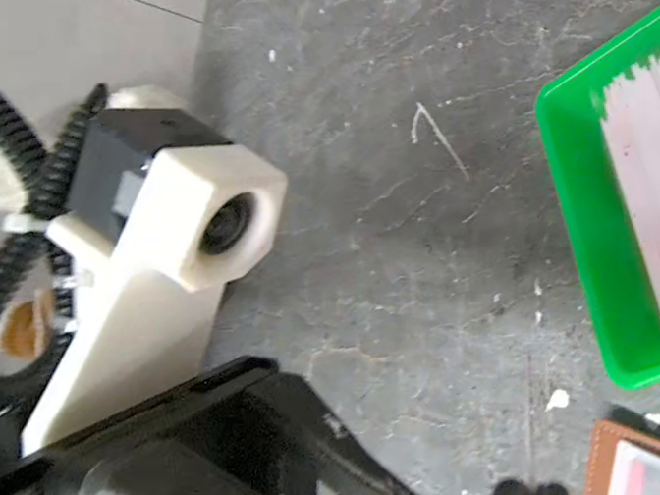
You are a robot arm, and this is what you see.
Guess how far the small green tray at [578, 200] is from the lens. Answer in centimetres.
approximately 27.5 cm
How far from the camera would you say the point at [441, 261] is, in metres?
approximately 0.396 m
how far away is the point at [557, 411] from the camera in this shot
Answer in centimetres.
approximately 32.1 cm
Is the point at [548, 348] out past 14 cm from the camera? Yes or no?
yes
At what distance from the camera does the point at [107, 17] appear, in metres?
approximately 0.748 m
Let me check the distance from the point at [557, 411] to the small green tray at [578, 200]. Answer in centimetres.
approximately 10.4 cm
